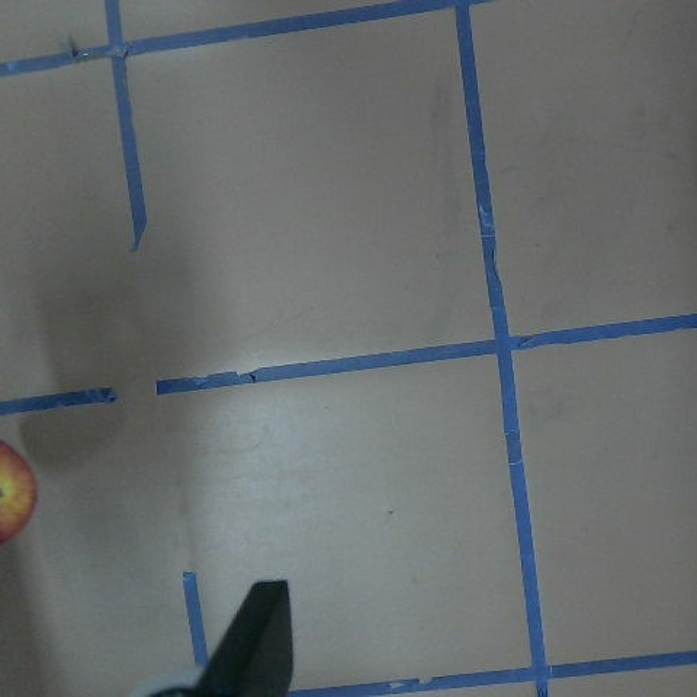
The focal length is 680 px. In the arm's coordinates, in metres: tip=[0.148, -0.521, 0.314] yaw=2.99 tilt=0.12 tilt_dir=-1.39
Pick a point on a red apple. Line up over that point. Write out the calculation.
Red apple: at (5, 482)
Where the gripper would land: (478, 431)
Error right in the image ≈ -0.299 m
Error up in the image ≈ -0.019 m
Image right, in the arm's axes = (cos(yaw), sin(yaw)) = (cos(2.99), sin(2.99)) = (-0.989, 0.151)
Image up, in the arm's axes = (-sin(yaw), cos(yaw)) = (-0.151, -0.989)
Move = error right × image right + error up × image up = -0.299 × (-0.989, 0.151) + (-0.019) × (-0.151, -0.989) = (0.299, -0.026) m
New position = tip + move = (0.148, -0.521) + (0.299, -0.026) = (0.447, -0.547) m
Distance to move = √(0.299² + (-0.026)²) = 0.300 m
Lined up before moving (within 0.02 m)? 0.300 ≥ 0.02, so no
